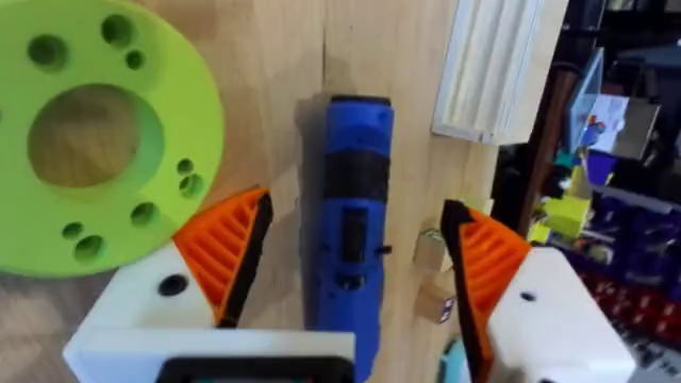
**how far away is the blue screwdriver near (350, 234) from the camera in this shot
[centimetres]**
About 20.1 cm.

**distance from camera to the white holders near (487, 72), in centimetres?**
It's 31.9 cm away.

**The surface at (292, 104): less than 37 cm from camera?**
Yes.

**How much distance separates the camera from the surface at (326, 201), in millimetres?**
Somewhere near 207 mm.

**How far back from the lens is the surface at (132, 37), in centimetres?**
Its depth is about 11.3 cm.

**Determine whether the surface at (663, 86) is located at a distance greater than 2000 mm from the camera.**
Yes.

